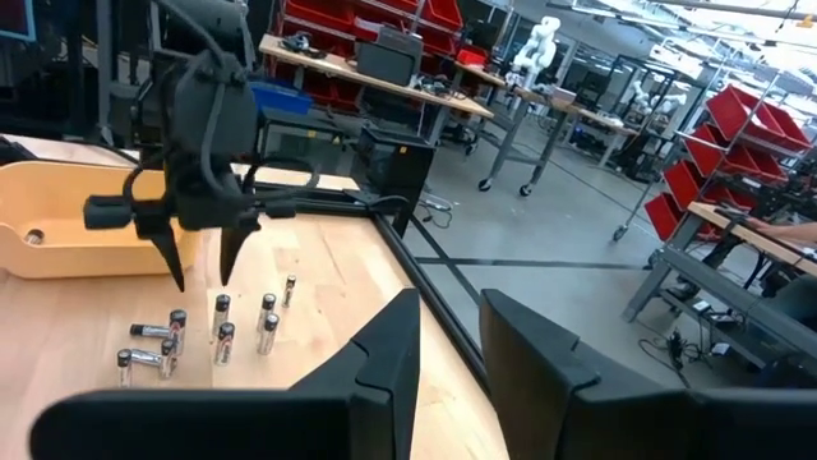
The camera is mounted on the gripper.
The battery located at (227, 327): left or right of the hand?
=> left
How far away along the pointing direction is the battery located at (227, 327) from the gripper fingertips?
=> 24.3 centimetres
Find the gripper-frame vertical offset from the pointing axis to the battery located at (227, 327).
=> down by 17.0 centimetres
